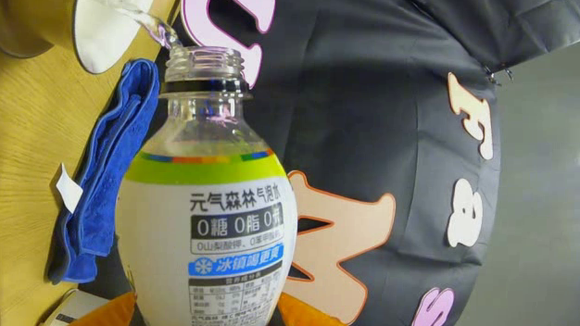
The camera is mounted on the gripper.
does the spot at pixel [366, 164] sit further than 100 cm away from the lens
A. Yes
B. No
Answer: B
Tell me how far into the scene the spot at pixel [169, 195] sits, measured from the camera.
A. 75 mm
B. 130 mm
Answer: A
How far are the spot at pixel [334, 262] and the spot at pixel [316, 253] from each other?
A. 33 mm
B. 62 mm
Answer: B
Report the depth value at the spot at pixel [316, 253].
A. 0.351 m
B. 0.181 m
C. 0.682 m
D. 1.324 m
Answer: C
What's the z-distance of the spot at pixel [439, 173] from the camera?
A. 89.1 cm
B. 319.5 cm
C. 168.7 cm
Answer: A
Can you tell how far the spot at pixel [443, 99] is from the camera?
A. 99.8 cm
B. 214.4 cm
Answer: A
